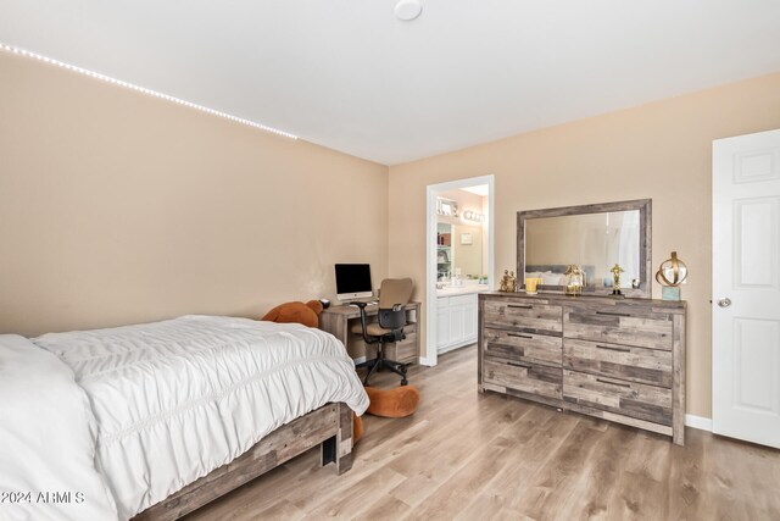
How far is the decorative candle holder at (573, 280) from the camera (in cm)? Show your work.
Opposite edges: (574, 264), (574, 295)
True size ≈ 28.2 cm
Apparent size = 295 - 264 = 31 px
Focal length ≈ 360 px
Depth = focal length · true size / apparent size = 360 · 28.2 / 31 = 327.5 cm
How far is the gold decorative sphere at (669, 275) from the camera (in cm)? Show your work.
Opposite edges: (676, 252), (662, 299)
True size ≈ 38.6 cm
Apparent size = √((676 - 662)² + (299 - 252)²) = 49 px
Depth = focal length · true size / apparent size = 360 · 38.6 / 49 = 283.6 cm
